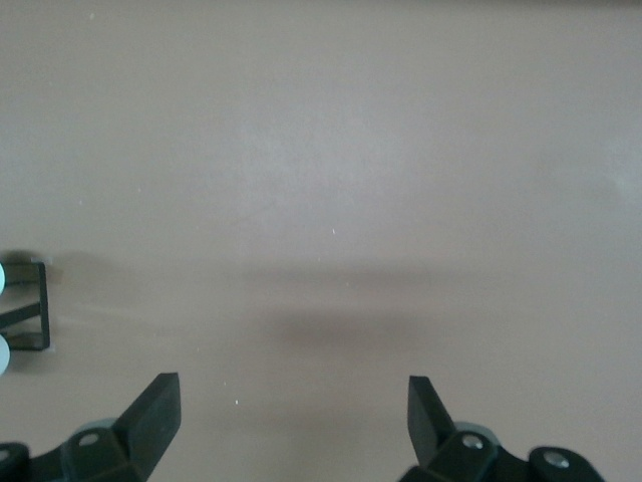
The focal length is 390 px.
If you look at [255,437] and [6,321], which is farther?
[255,437]

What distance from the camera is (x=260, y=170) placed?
0.556 metres

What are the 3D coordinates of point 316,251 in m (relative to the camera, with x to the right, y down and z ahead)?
(-0.010, 0.013, 0.568)

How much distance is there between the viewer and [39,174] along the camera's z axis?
557 millimetres

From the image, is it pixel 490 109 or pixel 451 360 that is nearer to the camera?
pixel 490 109

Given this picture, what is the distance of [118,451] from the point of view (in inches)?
4.33

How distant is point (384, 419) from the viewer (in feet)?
1.943

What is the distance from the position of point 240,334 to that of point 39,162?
38.3cm

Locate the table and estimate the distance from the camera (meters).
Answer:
(294, 418), 0.592 meters

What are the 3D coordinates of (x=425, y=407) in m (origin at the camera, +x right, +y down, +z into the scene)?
(0.032, 0.052, 0.123)

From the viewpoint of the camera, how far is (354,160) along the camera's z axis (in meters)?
0.555

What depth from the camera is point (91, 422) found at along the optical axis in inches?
23.33

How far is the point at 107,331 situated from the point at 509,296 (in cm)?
60.3

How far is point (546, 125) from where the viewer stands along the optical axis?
0.550 meters

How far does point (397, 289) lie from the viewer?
57.3 cm

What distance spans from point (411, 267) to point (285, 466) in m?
0.365

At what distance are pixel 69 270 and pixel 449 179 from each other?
0.574 meters
